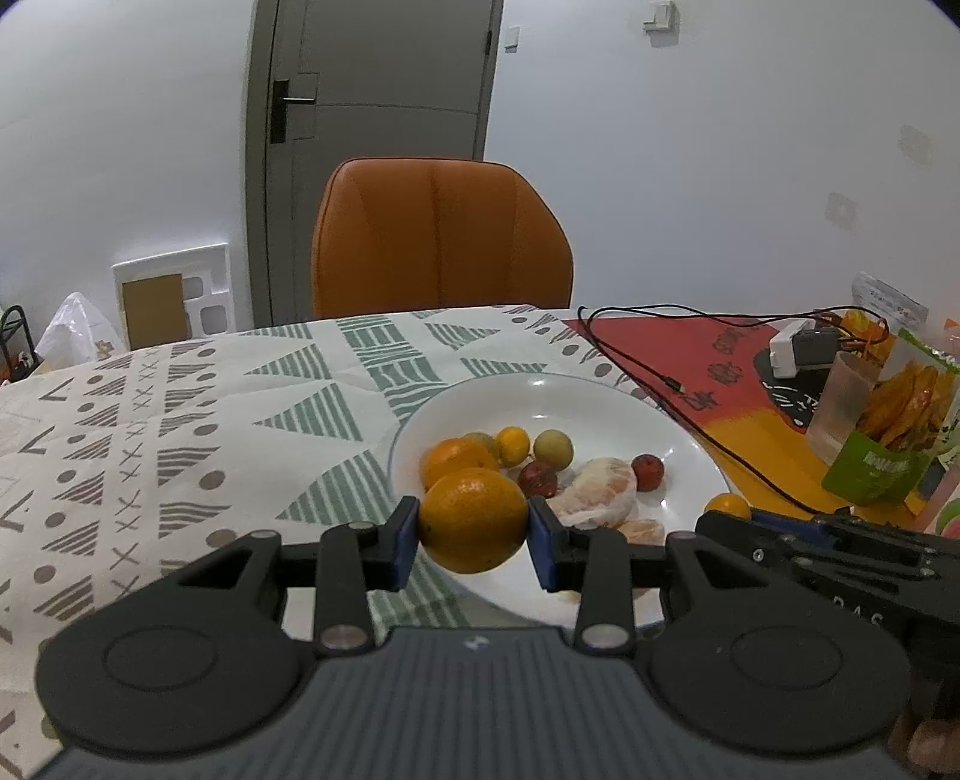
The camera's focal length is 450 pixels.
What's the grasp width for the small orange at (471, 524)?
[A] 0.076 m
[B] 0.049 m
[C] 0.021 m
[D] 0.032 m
D
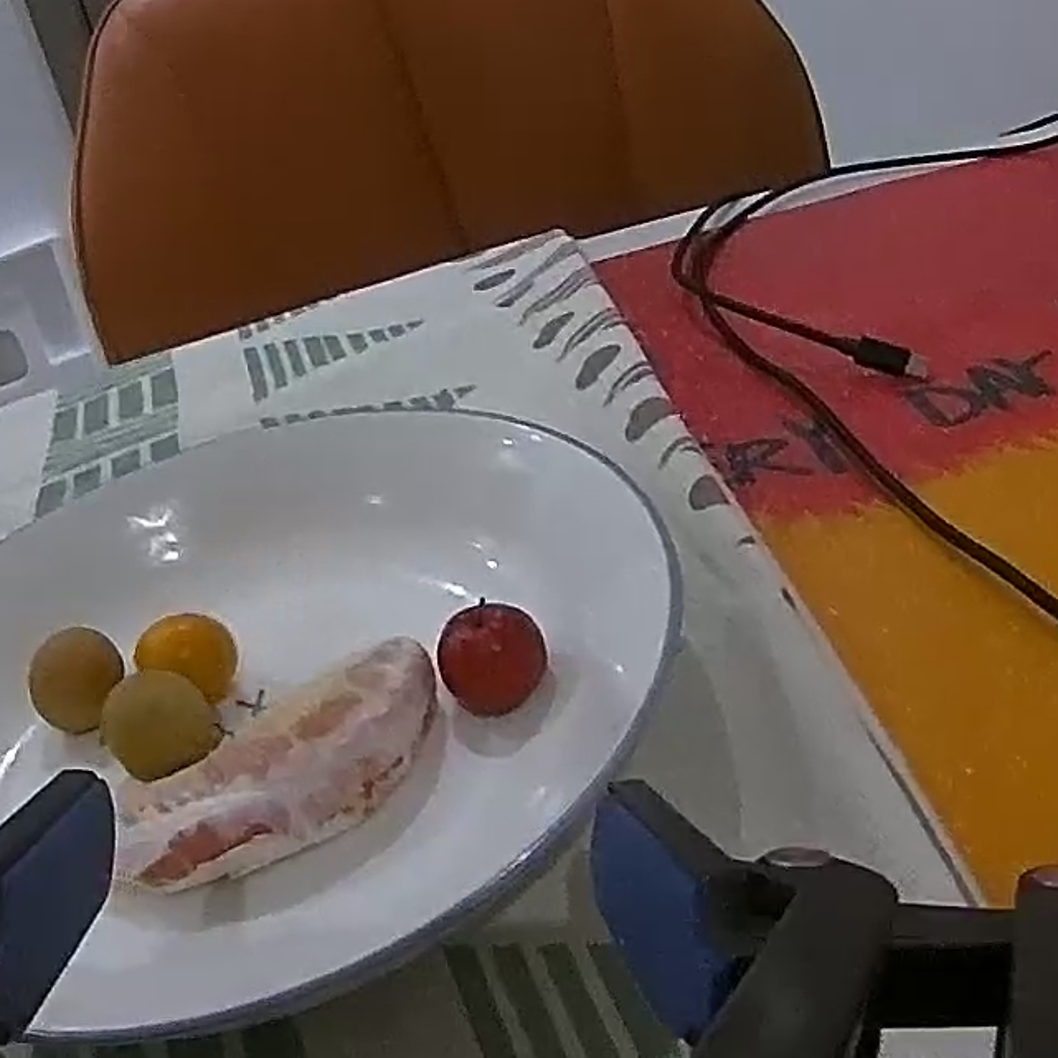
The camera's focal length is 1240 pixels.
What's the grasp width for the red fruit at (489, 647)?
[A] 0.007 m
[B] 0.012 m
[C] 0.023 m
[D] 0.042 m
C
